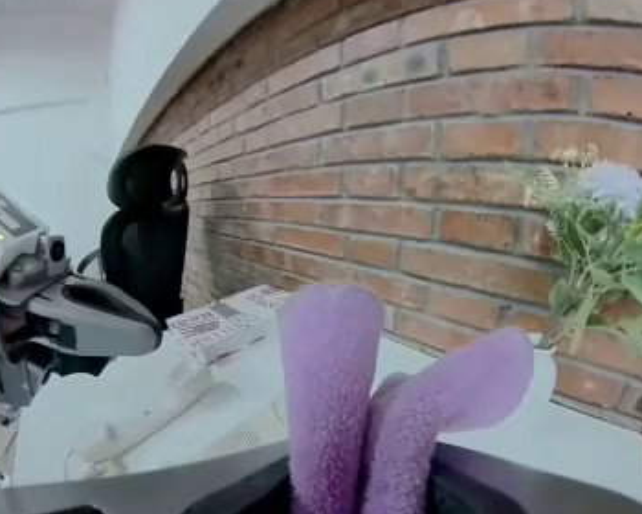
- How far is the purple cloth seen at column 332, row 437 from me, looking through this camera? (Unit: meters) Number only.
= 0.062
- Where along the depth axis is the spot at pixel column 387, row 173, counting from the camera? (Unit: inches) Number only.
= 16.9
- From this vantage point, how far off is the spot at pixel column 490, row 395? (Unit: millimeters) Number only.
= 72
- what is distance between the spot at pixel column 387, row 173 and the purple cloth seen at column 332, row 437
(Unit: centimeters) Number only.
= 42.4
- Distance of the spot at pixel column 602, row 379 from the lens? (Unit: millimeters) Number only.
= 222
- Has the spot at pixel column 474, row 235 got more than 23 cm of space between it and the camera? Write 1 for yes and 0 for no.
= 1
